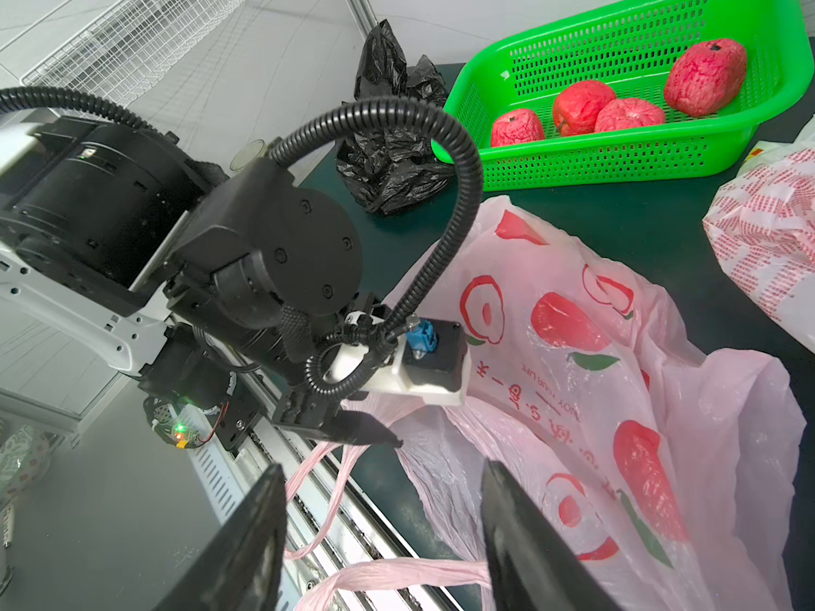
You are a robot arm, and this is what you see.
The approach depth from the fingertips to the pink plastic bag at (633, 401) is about 0.11 m.
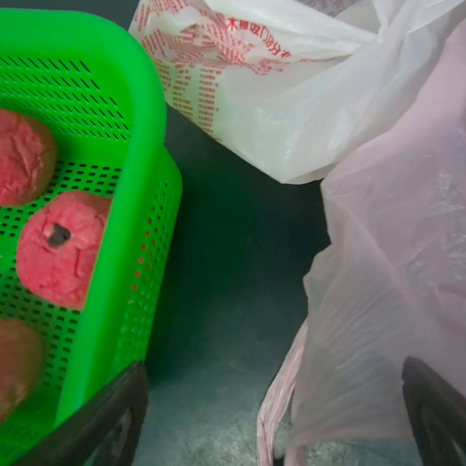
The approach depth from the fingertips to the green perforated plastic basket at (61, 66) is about 0.12 m.
